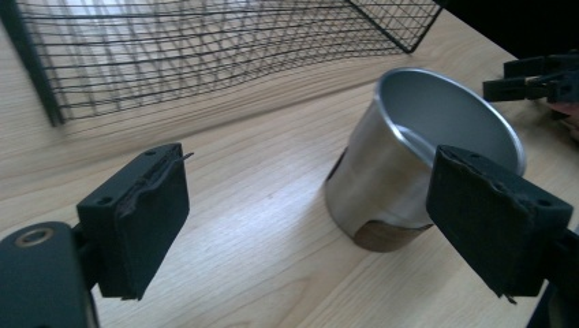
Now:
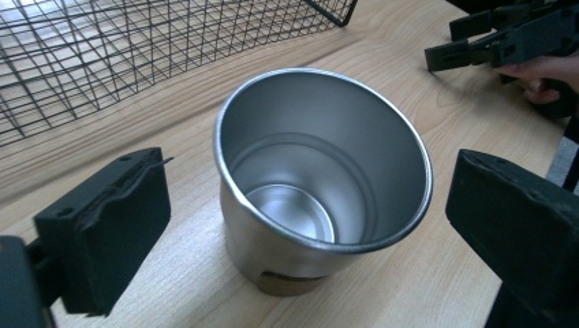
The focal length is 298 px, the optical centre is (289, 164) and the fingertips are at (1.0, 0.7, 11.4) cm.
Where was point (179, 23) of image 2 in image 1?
[280, 31]
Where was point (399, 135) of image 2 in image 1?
[490, 128]
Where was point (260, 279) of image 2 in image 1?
[359, 230]
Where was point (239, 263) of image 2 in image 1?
[341, 216]
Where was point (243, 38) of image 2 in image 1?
[330, 51]
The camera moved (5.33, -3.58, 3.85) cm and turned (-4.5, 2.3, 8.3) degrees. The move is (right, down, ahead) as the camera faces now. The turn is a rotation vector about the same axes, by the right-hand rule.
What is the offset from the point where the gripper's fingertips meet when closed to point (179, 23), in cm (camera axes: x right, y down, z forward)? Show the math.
Match in image 1: (280, 31)
Lens distortion: small
Corrected for the turn = (280, 31) rotated by (4.5, -2.3, -8.3) degrees = (246, 5)
Shift in x = 246 - 179 = 67 px
Pixels from centre = 246 - 289 = -43 px
Depth = (focal length × move right - pixels from centre × move ahead) / shift = (298 × 5.33 - (-43) × 3.85) / 67 = (1588.34 - (-165.55)) / 67 = 1753.89 / 67 = 26.2 cm
Right of the camera = (x - centre x) × depth / focal length = (179 - 289) × 26.2 / 298 = -9.7 cm
Down from the camera = (y - centre y) × depth / focal length = (23 - 164) × 26.2 / 298 = -12.4 cm
From the fingertips = (right, down, depth) - fingertips = (-9.7, -12.4, 26.2) - (1.0, 0.7, 11.4) = (-10.7, -13.1, 14.8) cm
Between the fingers? no
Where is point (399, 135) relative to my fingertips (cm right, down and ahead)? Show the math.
Match in image 1: (490, 128)
Lens distortion: small
Corrected for the turn = (490, 128) rotated by (4.5, -2.3, -8.3) degrees = (467, 78)
Shift in x = 467 - 399 = 68 px
Pixels from centre = 467 - 289 = 178 px
Depth = (focal length × move right - pixels from centre × move ahead) / shift = (298 × 5.33 - 178 × 3.85) / 68 = (1588.34 - 685.3) / 68 = 903.04 / 68 = 13.3 cm
Right of the camera = (x - centre x) × depth / focal length = (399 - 289) × 13.3 / 298 = 4.9 cm
Down from the camera = (y - centre y) × depth / focal length = (135 - 164) × 13.3 / 298 = -1.3 cm
From the fingertips = (right, down, depth) - fingertips = (4.9, -1.3, 13.3) - (1.0, 0.7, 11.4) = (3.9, -2.0, 1.9) cm
Between the fingers? no
